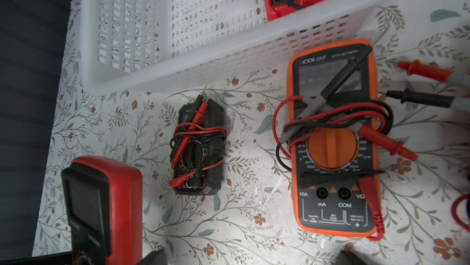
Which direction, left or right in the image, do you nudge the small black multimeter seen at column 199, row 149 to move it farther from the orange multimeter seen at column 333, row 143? left
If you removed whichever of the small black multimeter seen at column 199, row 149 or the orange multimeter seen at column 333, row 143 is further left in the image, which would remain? the orange multimeter
